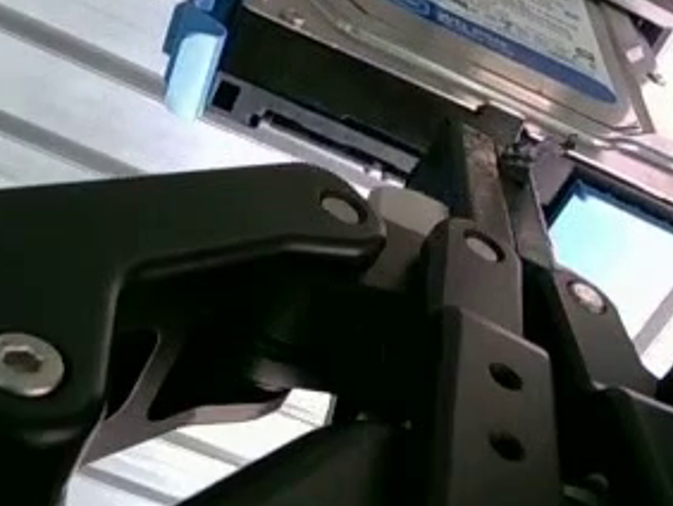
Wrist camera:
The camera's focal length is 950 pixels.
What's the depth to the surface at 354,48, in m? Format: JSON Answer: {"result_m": 0.168}
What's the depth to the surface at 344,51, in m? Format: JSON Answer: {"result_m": 0.166}
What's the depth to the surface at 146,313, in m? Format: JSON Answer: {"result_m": 0.094}
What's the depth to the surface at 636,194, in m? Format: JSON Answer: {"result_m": 0.174}
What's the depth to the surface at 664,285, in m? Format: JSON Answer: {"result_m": 0.180}
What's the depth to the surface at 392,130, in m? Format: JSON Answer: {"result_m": 0.174}
